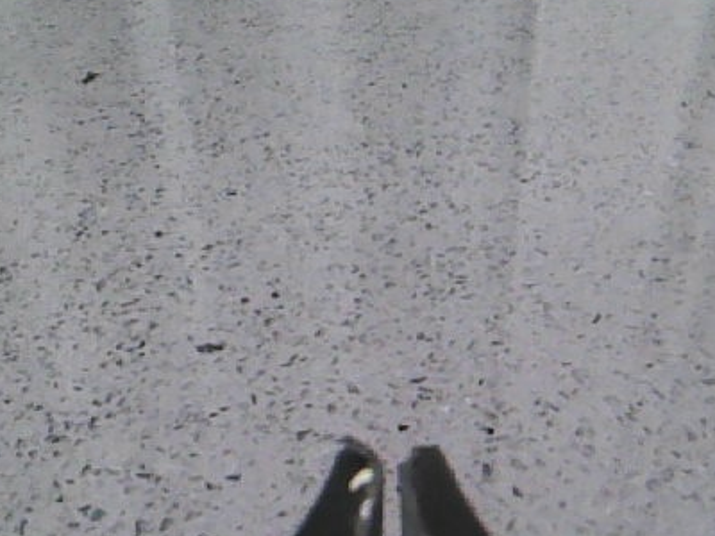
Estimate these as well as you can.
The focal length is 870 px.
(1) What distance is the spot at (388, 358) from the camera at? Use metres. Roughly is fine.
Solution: about 0.20 m
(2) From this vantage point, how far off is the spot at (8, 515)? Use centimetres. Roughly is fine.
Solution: about 17 cm
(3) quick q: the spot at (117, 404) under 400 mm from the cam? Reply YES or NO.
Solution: YES
